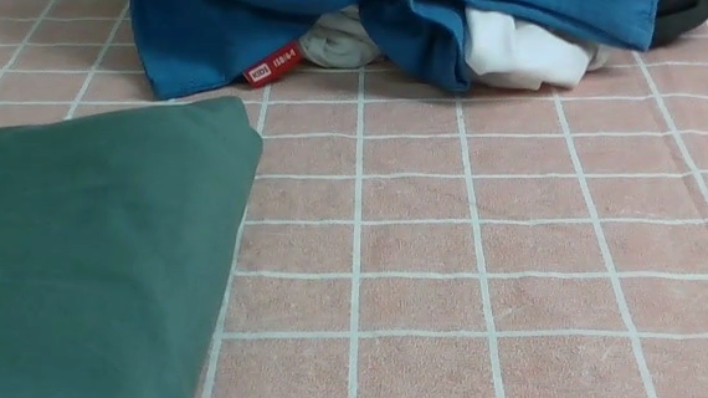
Report the depth value at the point at (x=584, y=305). Round it.
Answer: 42cm
What distance is the point at (x=590, y=173) from the camera at? Round it.
Answer: 51cm
What's the distance from my viewpoint to the point at (x=271, y=1)? Round it.
Answer: 57cm
How much farther into the scene does the point at (x=331, y=59) lie than the point at (x=662, y=394)? Round it.
Answer: 22cm
What's the distance from my viewpoint to the point at (x=76, y=350)? Round it.
Answer: 33cm
I'd like the distance from the camera to the point at (x=442, y=27). Round it.
Answer: 55cm
